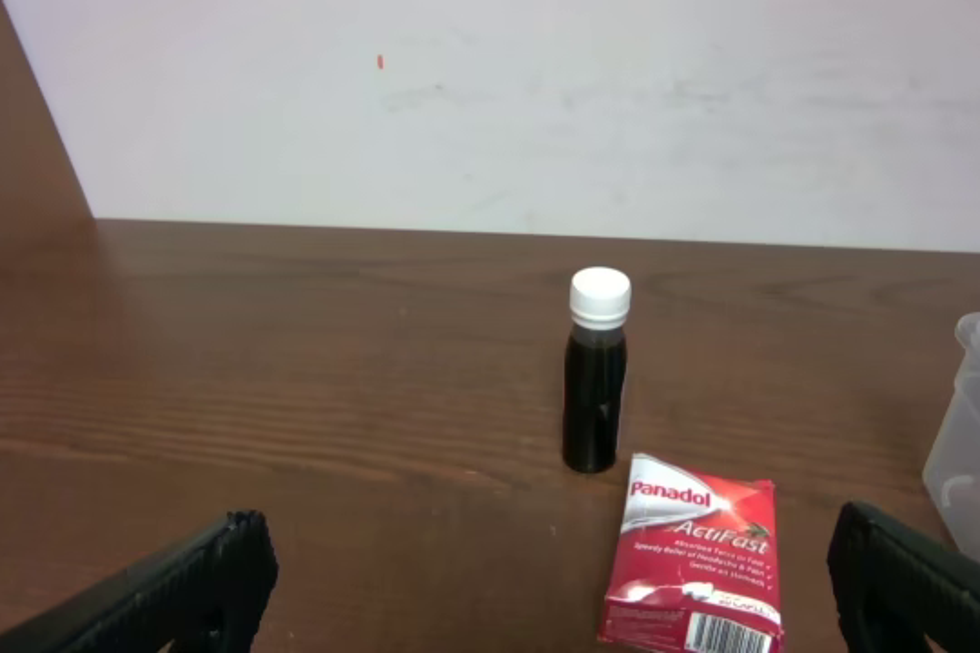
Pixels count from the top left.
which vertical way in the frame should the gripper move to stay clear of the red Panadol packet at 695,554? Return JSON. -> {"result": "up"}
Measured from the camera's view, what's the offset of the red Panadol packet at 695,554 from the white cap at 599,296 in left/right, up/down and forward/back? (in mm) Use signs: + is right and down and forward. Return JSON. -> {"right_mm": 37, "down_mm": 110, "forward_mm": -38}
